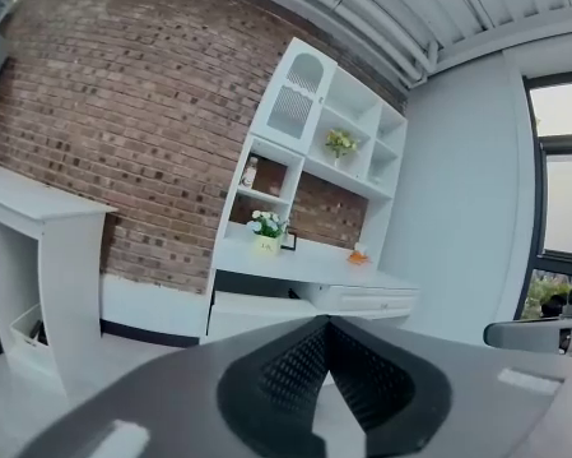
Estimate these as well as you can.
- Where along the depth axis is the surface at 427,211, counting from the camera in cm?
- 118.0 centimetres
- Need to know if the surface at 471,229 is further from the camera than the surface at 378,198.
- no
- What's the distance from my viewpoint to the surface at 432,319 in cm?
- 97.0 centimetres
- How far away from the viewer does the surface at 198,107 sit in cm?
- 101.6 centimetres
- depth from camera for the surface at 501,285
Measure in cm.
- 63.7 centimetres
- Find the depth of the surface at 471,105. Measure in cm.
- 90.5 centimetres
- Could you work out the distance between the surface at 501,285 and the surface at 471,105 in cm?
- 139.2 centimetres
